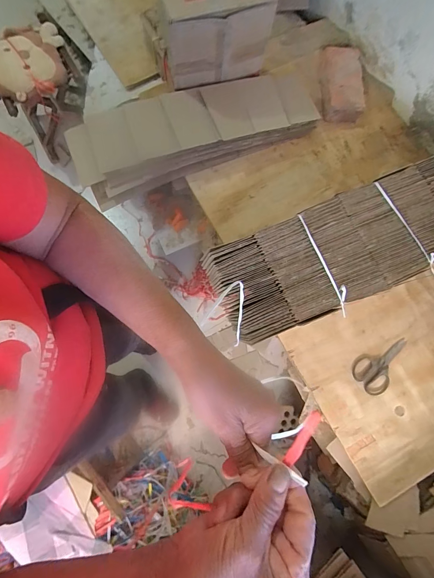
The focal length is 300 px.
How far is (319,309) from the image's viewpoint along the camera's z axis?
68.5cm

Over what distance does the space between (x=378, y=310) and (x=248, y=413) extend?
31.56 inches

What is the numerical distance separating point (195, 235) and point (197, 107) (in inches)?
15.65

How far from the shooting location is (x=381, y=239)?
2.379ft

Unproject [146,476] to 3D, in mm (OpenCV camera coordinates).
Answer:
(-253, 672, 1090)

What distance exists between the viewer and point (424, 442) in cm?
79.6

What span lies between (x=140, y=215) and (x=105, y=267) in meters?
1.144

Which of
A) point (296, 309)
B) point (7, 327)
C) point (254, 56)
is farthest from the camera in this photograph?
point (254, 56)

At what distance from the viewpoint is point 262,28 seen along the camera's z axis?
79.7cm

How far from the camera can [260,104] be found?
1.076 meters

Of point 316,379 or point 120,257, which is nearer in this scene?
point 120,257

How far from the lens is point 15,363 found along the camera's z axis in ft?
0.639

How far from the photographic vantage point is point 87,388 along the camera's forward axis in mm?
312

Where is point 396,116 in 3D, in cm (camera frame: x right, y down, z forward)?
(60.0, -57.9, 101.5)

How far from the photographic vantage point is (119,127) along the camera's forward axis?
3.332 feet

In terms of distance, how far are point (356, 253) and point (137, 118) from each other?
799mm

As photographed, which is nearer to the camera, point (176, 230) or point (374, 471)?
point (374, 471)

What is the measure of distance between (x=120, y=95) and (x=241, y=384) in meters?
1.342

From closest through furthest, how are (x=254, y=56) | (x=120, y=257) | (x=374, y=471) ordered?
(x=120, y=257), (x=374, y=471), (x=254, y=56)

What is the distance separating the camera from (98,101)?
1.223 metres

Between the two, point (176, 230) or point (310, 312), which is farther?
point (176, 230)

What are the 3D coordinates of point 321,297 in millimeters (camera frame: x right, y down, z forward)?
(238, 19, 689)

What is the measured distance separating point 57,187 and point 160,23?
1.084m
